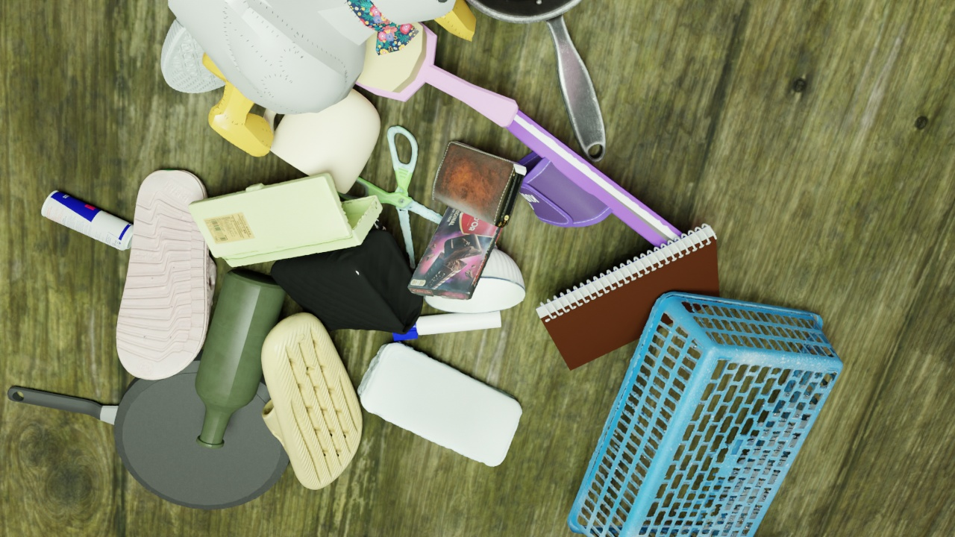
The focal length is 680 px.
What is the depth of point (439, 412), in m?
0.819
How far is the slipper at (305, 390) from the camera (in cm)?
83.2
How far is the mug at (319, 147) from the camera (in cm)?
72.8
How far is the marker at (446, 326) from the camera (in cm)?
85.0
